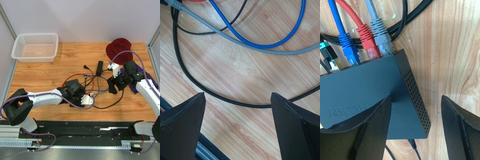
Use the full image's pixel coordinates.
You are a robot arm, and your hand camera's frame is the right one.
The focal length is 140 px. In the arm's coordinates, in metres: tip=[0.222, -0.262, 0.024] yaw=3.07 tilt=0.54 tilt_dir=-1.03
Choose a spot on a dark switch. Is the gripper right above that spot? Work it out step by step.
Dark switch: at (349, 93)
Spot straight below the gripper: (416, 99)
Offset right in the picture ≈ -0.078 m
Offset up in the picture ≈ -0.004 m
Picture right, in the arm's axes = (cos(yaw), sin(yaw)) = (cos(3.07), sin(3.07)) = (-0.997, 0.072)
Picture up, in the arm's axes = (-sin(yaw), cos(yaw)) = (-0.072, -0.997)
Move = offset right × picture right + offset up × picture up = -0.078 × (-0.997, 0.072) + (-0.004) × (-0.072, -0.997) = (0.078, -0.002) m
New position = tip + move = (0.222, -0.262) + (0.078, -0.002) = (0.300, -0.264) m
Distance to move = √(0.078² + (-0.002)²) = 0.078 m
Lined up (within 0.02 m)? 0.078 ≥ 0.02, so no
